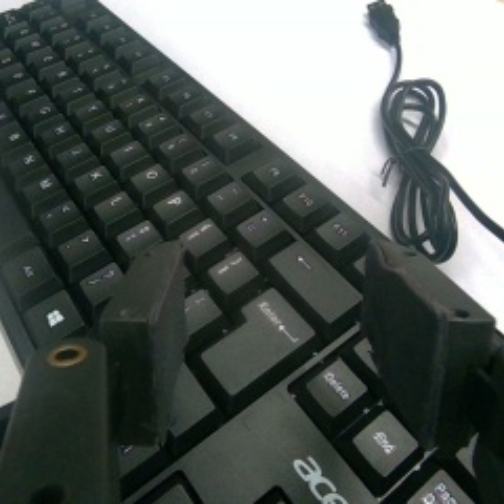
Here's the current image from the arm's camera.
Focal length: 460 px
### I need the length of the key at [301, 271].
0.035 meters

